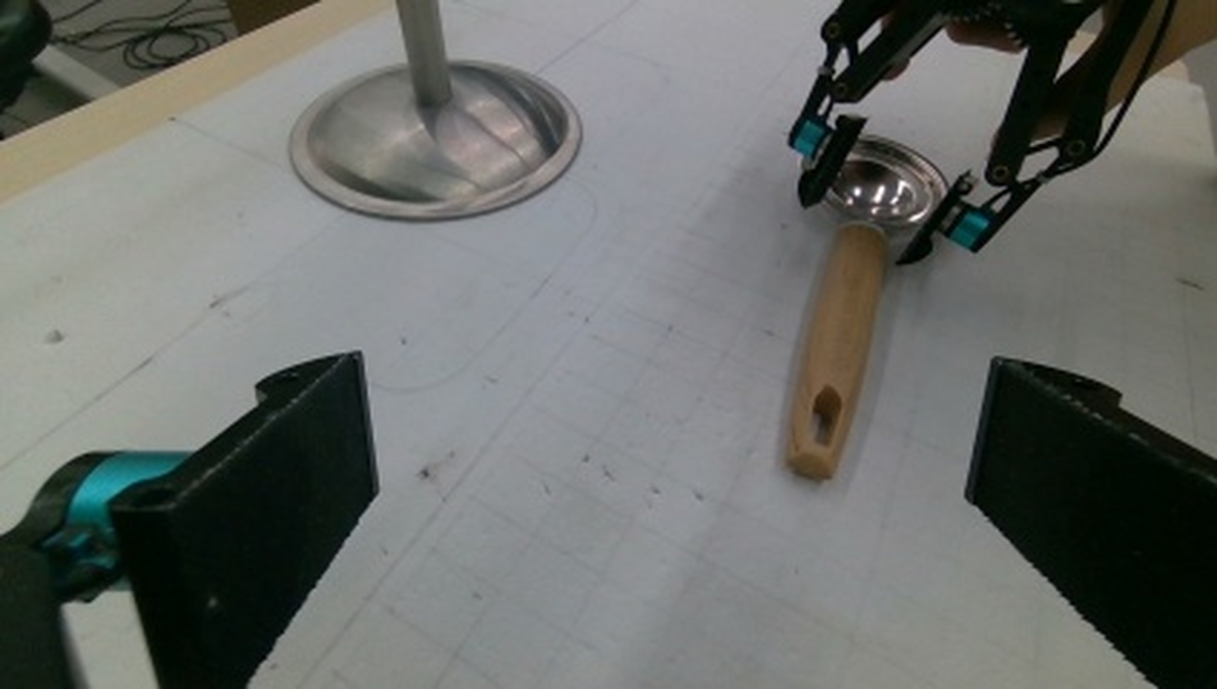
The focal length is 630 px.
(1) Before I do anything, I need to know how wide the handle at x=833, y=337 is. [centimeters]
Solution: Maybe 2.3 centimeters.
